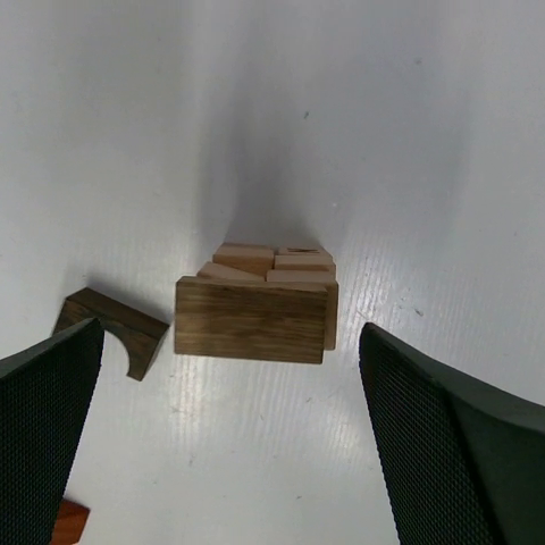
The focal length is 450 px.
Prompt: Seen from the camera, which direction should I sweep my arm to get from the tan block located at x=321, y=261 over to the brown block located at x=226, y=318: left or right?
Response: left

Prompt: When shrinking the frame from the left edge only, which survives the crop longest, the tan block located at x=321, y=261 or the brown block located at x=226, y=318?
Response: the tan block

